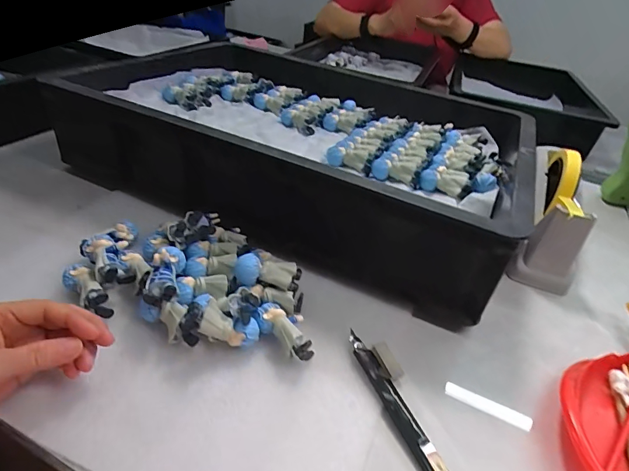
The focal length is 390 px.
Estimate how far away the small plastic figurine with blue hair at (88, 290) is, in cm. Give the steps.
Edges: (74, 263), (109, 318)
Physical span ≈ 5.9 cm
Apparent span = √((109 - 74)² + (318 - 263)²) = 65 px
Depth = focal length × physical span / apparent span = 390 × 5.9 / 65 = 35.4 cm
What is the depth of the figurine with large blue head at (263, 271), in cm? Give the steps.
Edges: (233, 267), (301, 274)
Physical span ≈ 6.4 cm
Apparent span = √((301 - 233)² + (274 - 267)²) = 68 px
Depth = focal length × physical span / apparent span = 390 × 6.4 / 68 = 36.7 cm
